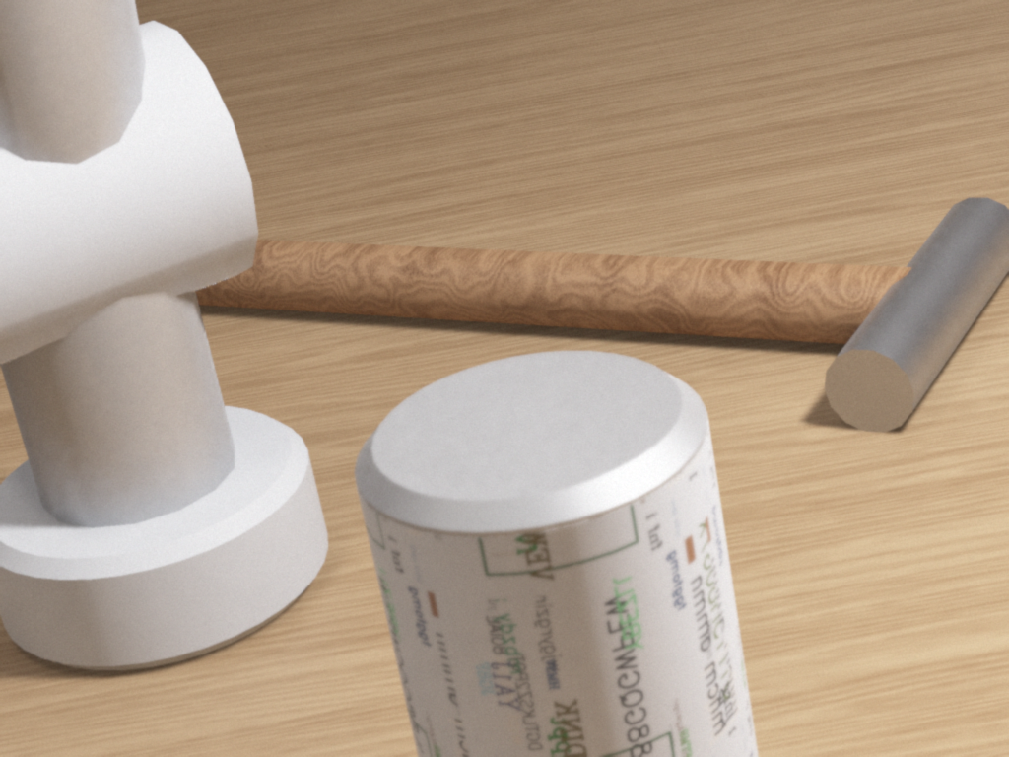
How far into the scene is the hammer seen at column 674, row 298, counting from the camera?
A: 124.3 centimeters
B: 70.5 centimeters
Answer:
B: 70.5 centimeters
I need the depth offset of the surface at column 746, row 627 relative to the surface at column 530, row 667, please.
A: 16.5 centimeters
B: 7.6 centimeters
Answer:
A: 16.5 centimeters
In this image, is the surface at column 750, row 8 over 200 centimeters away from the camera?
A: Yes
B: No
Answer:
B: No
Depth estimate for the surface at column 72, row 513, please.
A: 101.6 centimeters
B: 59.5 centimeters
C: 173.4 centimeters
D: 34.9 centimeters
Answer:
B: 59.5 centimeters
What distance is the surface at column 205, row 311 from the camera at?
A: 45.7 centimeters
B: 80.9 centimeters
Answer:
B: 80.9 centimeters
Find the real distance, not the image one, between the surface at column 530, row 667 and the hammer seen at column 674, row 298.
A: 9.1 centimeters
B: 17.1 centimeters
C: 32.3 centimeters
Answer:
C: 32.3 centimeters
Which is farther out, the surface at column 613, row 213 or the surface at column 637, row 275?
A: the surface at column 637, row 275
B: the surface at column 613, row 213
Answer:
B: the surface at column 613, row 213
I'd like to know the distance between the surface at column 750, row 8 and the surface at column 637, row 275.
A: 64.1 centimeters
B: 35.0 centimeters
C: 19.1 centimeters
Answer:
B: 35.0 centimeters
